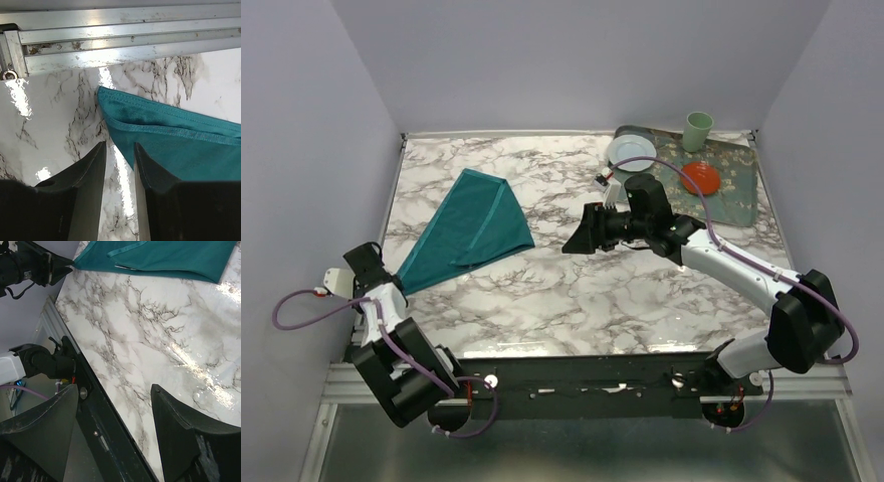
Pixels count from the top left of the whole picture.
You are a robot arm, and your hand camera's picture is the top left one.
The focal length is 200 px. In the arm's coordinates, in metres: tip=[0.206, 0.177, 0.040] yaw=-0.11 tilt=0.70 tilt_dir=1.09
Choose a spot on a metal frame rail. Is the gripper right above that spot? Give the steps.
Metal frame rail: pixel (117, 45)
Where the gripper would land: (112, 138)
Error right in the picture ~ 0.011 m
Error up in the picture ~ 0.080 m
Picture right, in the arm's axes = (cos(yaw), sin(yaw)) = (cos(-0.11), sin(-0.11)) = (0.994, -0.110)
Picture up, in the arm's axes = (-sin(yaw), cos(yaw)) = (0.110, 0.994)
Move = error right * picture right + error up * picture up = 0.011 * (0.994, -0.110) + 0.080 * (0.110, 0.994) = (0.020, 0.078) m
Goal = tip + move = (0.206, 0.177) + (0.020, 0.078) = (0.226, 0.255) m
Length of the move = sqrt(0.020**2 + 0.078**2) = 0.081 m
Lined up (within 0.02 m)? 0.081 >= 0.02, so no
